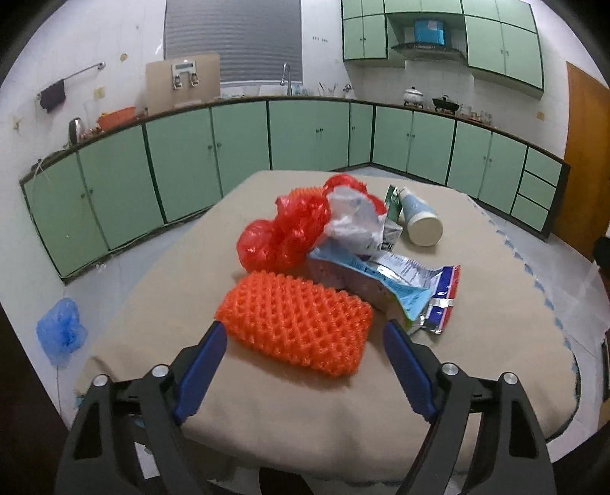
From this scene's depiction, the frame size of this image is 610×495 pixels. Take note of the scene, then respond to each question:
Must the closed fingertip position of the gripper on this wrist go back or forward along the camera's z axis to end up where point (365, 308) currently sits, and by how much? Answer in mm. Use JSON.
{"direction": "forward", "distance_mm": 41}

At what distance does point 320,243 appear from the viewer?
209 millimetres

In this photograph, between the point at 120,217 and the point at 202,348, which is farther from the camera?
the point at 120,217

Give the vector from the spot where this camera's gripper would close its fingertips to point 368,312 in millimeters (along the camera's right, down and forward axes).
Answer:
(48, 6, 41)

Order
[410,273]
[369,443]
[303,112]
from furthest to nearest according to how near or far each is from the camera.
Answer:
1. [303,112]
2. [410,273]
3. [369,443]

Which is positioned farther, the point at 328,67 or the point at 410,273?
the point at 328,67

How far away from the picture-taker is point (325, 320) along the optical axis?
16.2 cm

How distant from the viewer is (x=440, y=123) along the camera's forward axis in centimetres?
166.2

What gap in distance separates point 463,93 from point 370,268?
282.7cm

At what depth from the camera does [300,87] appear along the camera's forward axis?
6.488ft

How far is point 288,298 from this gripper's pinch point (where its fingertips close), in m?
0.047

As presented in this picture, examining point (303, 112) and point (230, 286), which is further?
point (303, 112)

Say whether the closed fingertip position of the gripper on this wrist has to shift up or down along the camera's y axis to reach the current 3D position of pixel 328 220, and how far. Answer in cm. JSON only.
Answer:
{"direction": "up", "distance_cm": 6.9}

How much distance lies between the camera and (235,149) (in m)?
1.440

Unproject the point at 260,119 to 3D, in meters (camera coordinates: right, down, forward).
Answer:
(-0.316, -0.996, 1.438)

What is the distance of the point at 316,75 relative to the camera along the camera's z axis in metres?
2.004

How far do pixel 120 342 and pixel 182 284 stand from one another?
4.09 inches

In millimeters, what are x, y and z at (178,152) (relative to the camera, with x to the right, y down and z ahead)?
(-784, -660, 1189)

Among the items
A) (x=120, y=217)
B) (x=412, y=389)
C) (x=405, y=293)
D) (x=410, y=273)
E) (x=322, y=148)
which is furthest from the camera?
(x=322, y=148)

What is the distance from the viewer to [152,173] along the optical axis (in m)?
1.131

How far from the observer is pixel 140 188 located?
111.4 cm

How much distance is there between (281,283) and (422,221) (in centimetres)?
20.8

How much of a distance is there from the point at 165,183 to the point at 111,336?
135.4 cm

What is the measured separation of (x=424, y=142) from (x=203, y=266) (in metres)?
2.377

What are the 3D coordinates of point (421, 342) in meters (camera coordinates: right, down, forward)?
(0.103, 0.074, 0.180)

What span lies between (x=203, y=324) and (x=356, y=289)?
0.478 feet

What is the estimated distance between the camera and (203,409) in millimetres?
138
